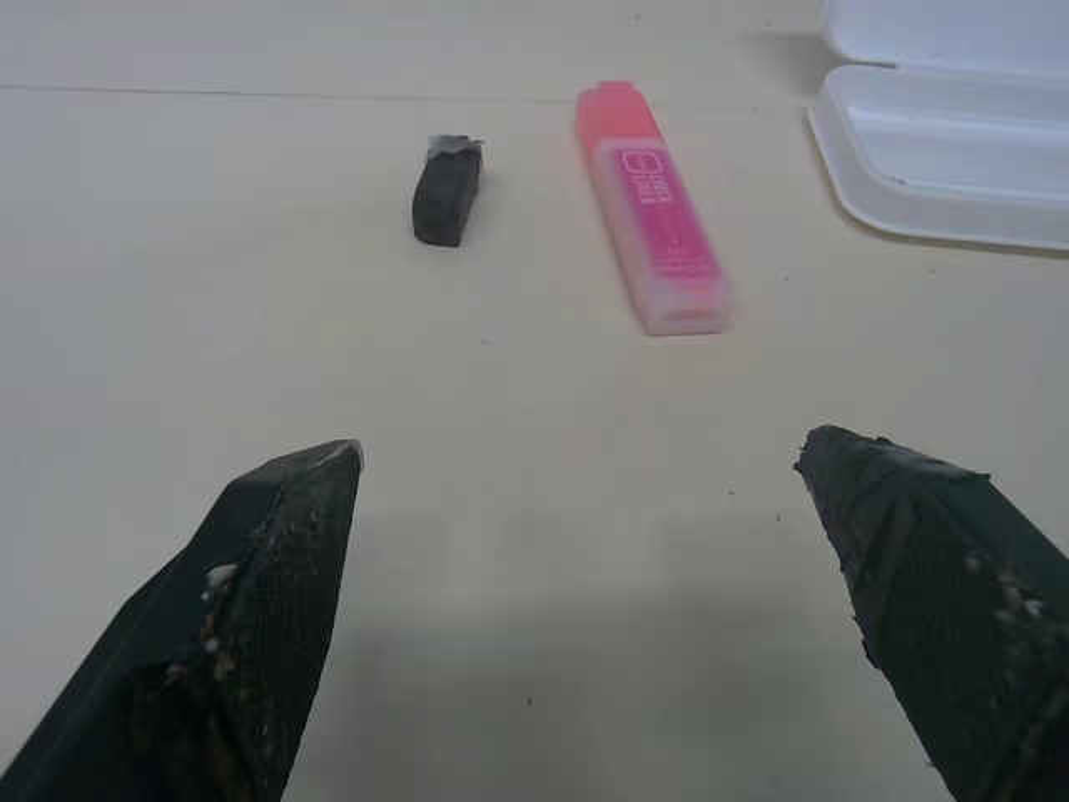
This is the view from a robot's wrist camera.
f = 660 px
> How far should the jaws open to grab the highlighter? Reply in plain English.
The highlighter is approximately 2.6 cm in width.
